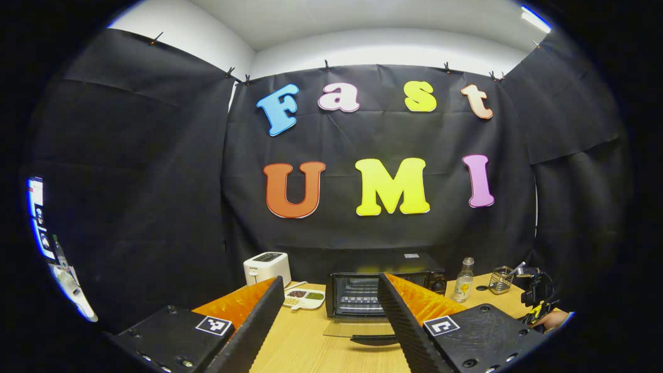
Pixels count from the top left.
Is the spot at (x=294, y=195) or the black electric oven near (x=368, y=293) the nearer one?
The black electric oven near (x=368, y=293).
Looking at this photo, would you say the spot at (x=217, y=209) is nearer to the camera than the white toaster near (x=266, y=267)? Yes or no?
No.
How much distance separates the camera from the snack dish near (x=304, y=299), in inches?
23.1 inches.
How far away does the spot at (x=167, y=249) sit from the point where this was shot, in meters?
0.614 meters.
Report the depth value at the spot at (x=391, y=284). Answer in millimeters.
116 millimeters.
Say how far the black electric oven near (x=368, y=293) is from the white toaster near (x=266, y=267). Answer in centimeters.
36.0 centimeters.
